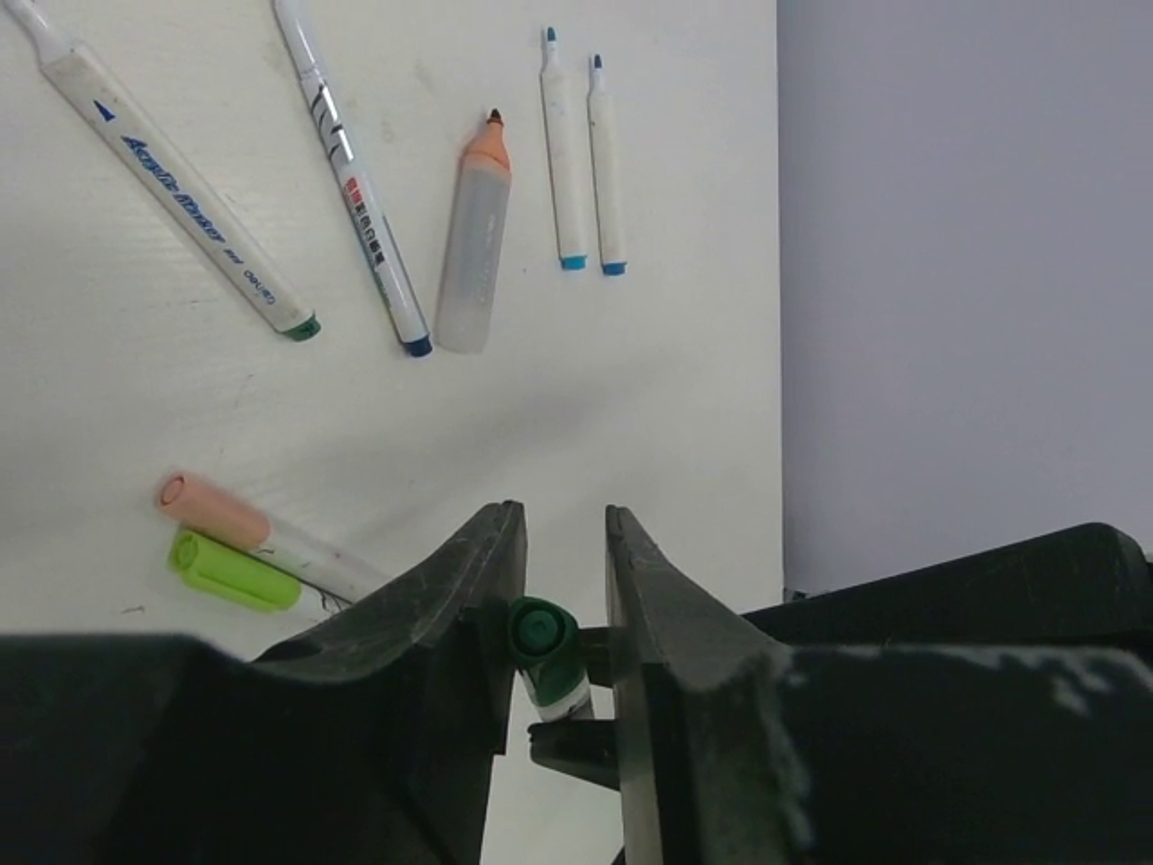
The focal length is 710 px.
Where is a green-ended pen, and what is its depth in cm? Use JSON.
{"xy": [181, 170], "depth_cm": 18.6}
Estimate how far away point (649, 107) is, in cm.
42.0
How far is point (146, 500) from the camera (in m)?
0.194
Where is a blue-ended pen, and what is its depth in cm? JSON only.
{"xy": [350, 181], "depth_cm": 23.5}
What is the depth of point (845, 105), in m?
0.632
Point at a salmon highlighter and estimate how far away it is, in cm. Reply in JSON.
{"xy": [472, 235], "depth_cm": 28.3}
